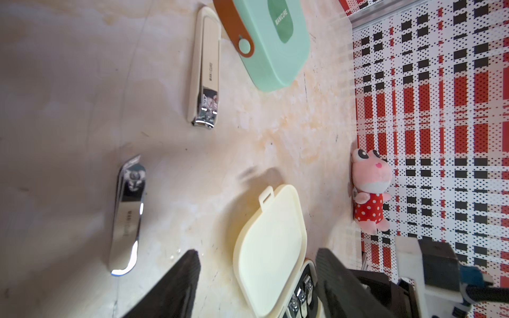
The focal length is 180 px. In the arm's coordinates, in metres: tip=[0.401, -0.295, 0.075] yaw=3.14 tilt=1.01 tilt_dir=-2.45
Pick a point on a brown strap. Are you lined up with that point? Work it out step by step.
Brown strap: pixel (234, 27)
Going straight down, the gripper lands at: (197, 236)
Error right in the picture ≈ 0.018 m
Error up in the picture ≈ 0.156 m
Picture right, in the arm's axes = (cos(yaw), sin(yaw)) = (cos(3.14), sin(3.14)) = (-1.000, 0.002)
Picture up, in the arm's axes = (-sin(yaw), cos(yaw)) = (-0.002, -1.000)
Move = error right · picture right + error up · picture up = 0.018 · (-1.000, 0.002) + 0.156 · (-0.002, -1.000) = (-0.018, -0.156) m
Goal = tip + move = (0.401, -0.295) + (-0.018, -0.156) = (0.383, -0.451) m
Length of the move = √((-0.018)² + (-0.156)²) = 0.157 m
Lined up (within 0.02 m)? 0.157 ≥ 0.02, so no
